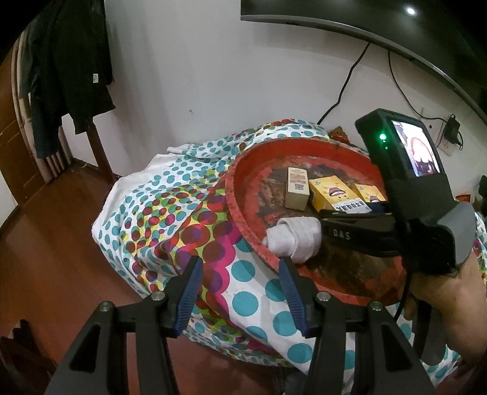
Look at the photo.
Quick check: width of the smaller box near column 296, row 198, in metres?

0.030 m

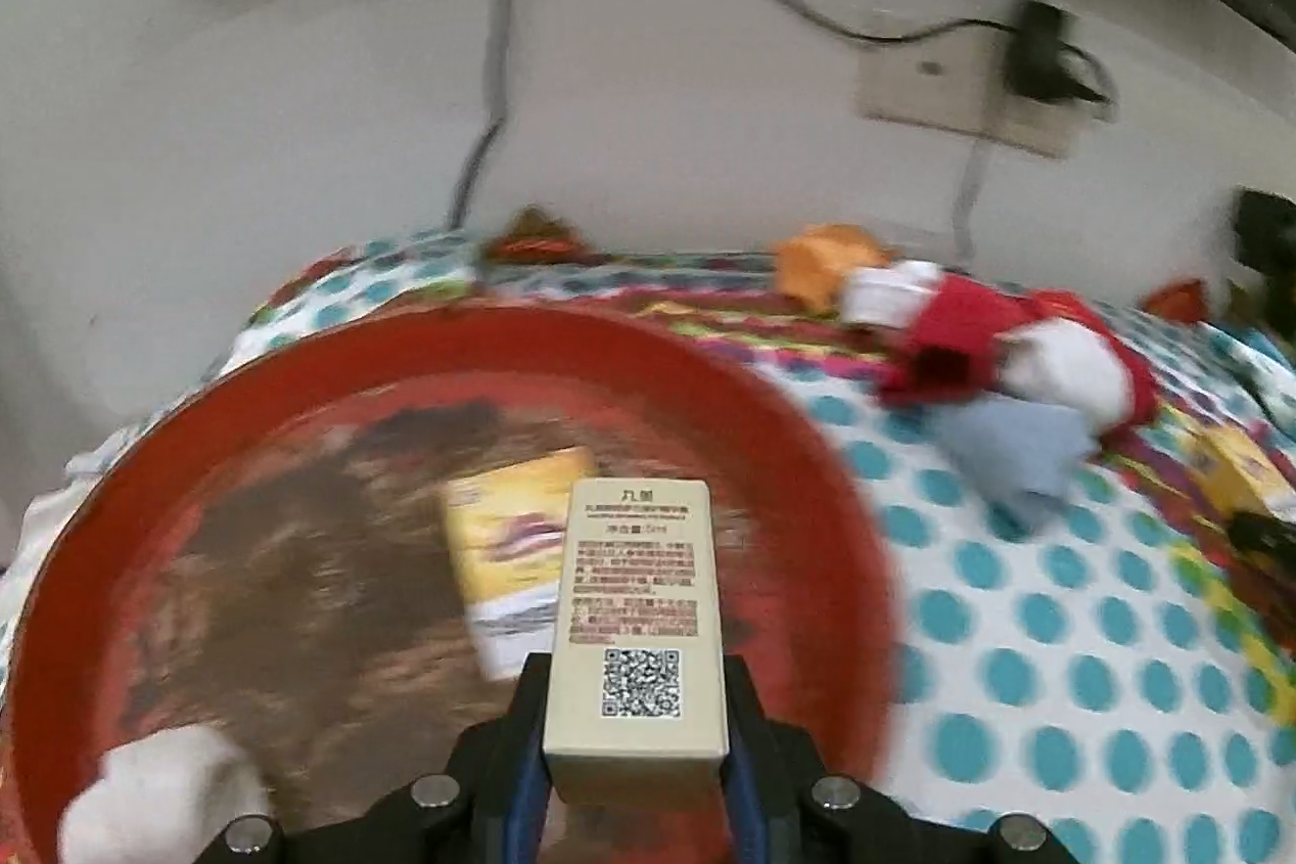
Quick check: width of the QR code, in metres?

0.013 m

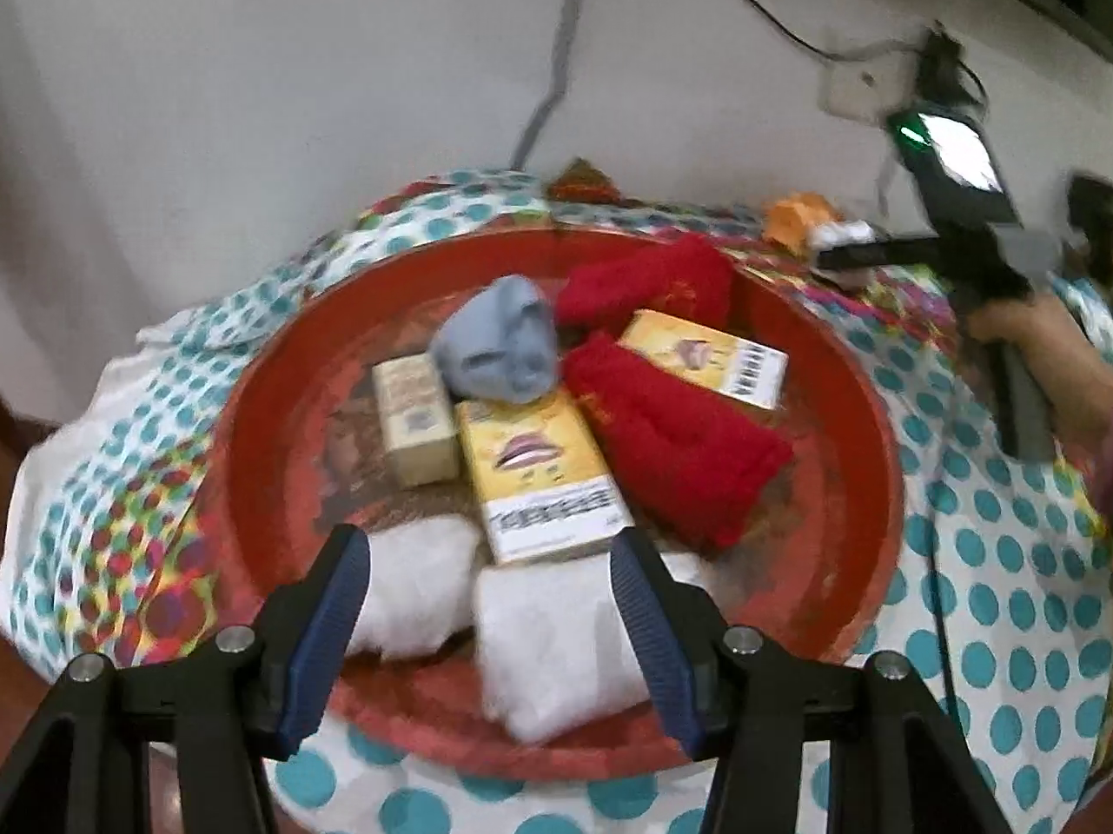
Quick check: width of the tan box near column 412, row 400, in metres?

0.032 m

